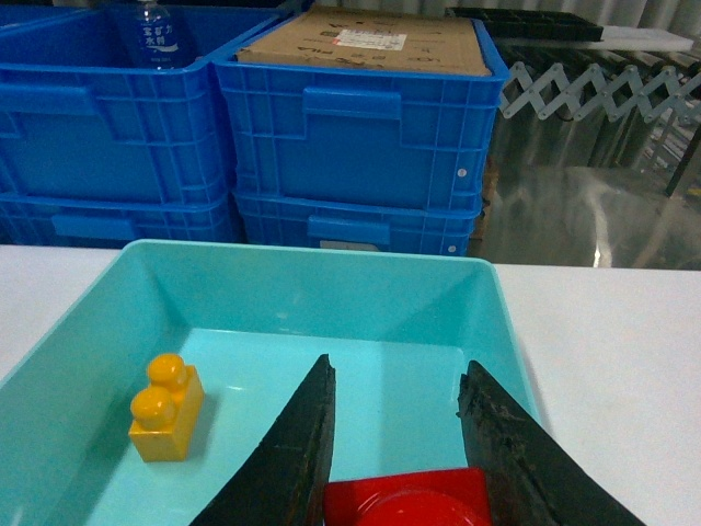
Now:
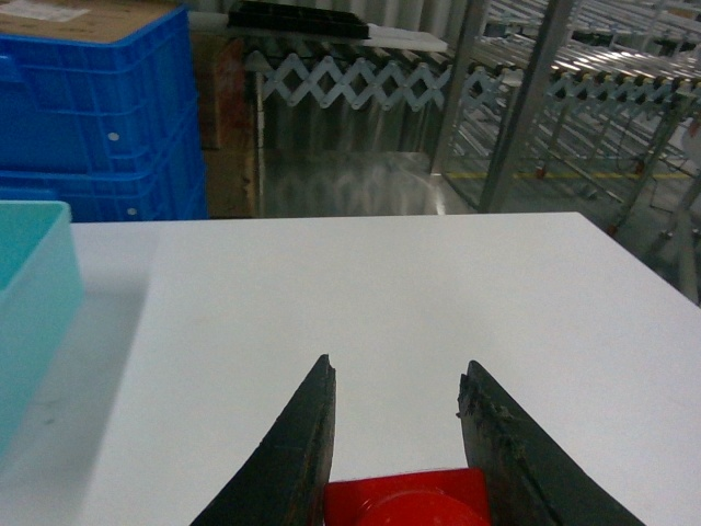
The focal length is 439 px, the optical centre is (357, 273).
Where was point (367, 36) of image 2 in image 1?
[599, 38]
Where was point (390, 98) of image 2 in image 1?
[620, 107]
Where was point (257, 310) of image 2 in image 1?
[672, 395]
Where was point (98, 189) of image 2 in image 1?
[428, 225]
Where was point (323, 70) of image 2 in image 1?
[549, 79]
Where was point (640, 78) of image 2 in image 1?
out of view
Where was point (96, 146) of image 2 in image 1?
[442, 182]
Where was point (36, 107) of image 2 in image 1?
[399, 144]
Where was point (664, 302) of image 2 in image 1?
out of view
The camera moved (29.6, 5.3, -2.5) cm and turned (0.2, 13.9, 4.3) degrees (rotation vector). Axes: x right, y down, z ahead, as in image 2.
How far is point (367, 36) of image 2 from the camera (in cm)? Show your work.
In image 1: (599, 38)
Lens distortion: small
With the camera's turn undone = (599, 38) rotated by (-0.2, -13.9, -4.3) degrees = (458, 49)
Disparity in x = 458 - 367 = 91 px
Pixels from centre = 458 - 357 = 101 px
Depth = (focal length * move right - pixels from centre * move ahead) / disparity = (439 * 29.6 - 101 * (-2.5)) / 91 = (12994.4 - (-252.5)) / 91 = 13246.9 / 91 = 145.6 cm
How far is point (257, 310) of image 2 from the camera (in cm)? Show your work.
In image 1: (672, 395)
Lens distortion: small
With the camera's turn undone = (672, 395) rotated by (-0.2, -13.9, -4.3) degrees = (539, 364)
Disparity in x = 539 - 257 = 282 px
Pixels from centre = 539 - 357 = 182 px
Depth = (focal length * move right - pixels from centre * move ahead) / disparity = (439 * 29.6 - 182 * (-2.5)) / 282 = (12994.4 - (-455)) / 282 = 13449.4 / 282 = 47.7 cm
